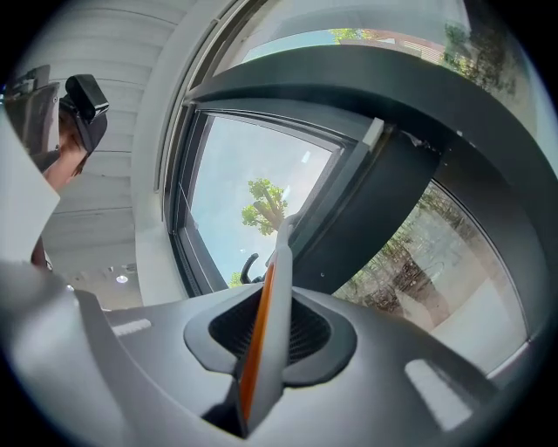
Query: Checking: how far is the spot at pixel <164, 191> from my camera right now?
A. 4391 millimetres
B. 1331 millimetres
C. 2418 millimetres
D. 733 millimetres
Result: D.
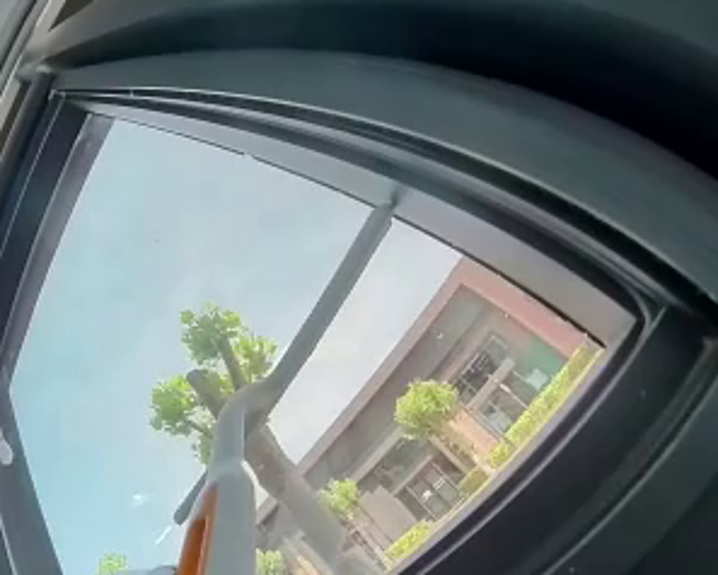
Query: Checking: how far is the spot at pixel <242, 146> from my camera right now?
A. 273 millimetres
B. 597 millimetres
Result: A.
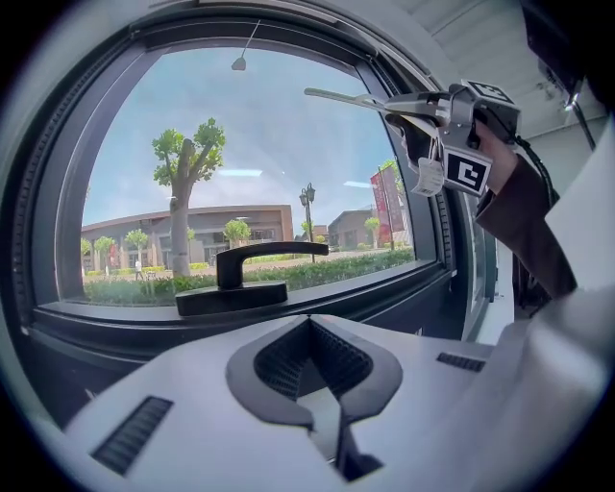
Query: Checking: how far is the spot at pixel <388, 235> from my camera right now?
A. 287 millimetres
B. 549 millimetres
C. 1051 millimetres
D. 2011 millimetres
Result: A.
